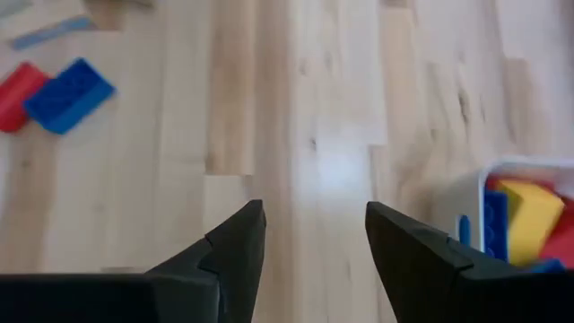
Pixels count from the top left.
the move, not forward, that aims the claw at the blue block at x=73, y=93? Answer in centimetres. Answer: left 20.3, then up 2.4
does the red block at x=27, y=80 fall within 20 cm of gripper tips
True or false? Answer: False
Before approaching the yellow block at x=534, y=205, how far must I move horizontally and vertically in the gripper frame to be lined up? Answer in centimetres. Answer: right 16.3, then down 4.5
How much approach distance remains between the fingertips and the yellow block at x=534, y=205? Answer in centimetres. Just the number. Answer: 8.6
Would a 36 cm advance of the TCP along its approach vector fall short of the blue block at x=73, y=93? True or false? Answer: False
